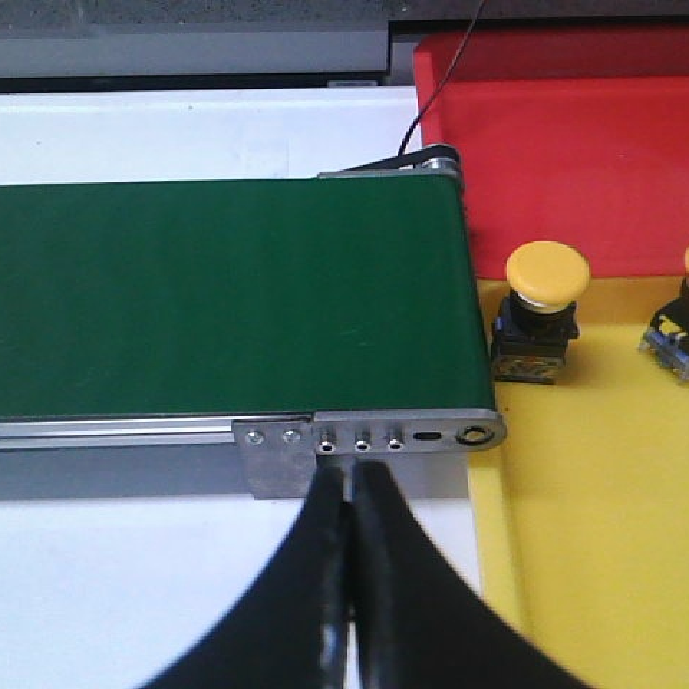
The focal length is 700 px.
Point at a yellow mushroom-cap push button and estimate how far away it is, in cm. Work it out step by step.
Pixel: (547, 273)
Opposite edges: (501, 305), (574, 320)
Size in the image = √((574 − 501)² + (320 − 305)²) = 75 px
Real size ≈ 3.7 cm
Distance = focal length × real size ÷ size in the image = 700 × 3.7 ÷ 75 = 34.5 cm
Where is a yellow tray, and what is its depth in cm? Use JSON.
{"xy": [643, 498], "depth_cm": 33.6}
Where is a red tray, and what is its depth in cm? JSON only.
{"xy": [620, 142], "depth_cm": 50.6}
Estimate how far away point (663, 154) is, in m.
0.496
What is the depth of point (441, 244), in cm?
35.0
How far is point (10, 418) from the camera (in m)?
0.295
